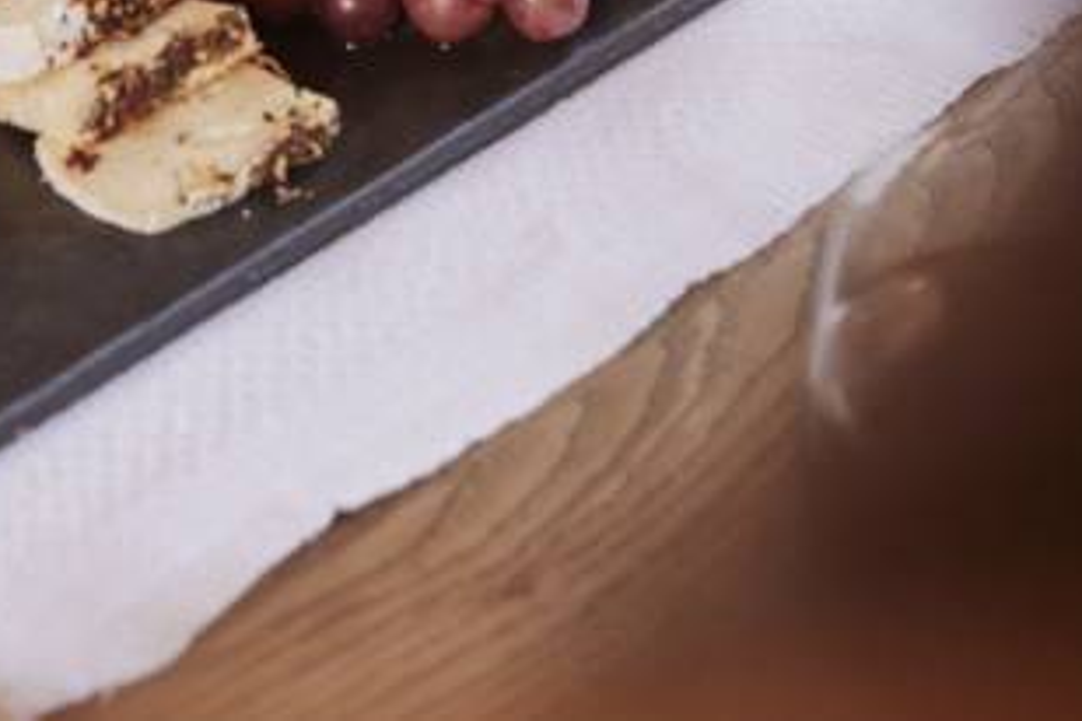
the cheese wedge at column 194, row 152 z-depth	0.920 metres
